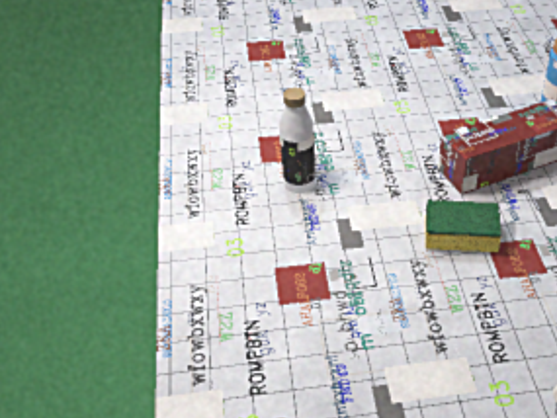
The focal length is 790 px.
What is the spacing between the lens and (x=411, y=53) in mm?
1435

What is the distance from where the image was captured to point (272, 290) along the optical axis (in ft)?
3.37

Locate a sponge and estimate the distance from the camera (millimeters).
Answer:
(462,225), 1042 millimeters

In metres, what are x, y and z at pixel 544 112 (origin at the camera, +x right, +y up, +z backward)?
(0.400, 0.147, -1.168)

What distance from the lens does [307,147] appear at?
111.6 centimetres

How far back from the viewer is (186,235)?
1.11 meters

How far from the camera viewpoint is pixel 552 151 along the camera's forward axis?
1.16m

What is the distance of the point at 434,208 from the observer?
1.07 meters

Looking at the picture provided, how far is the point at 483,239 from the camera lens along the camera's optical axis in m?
1.03

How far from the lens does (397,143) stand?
4.071ft
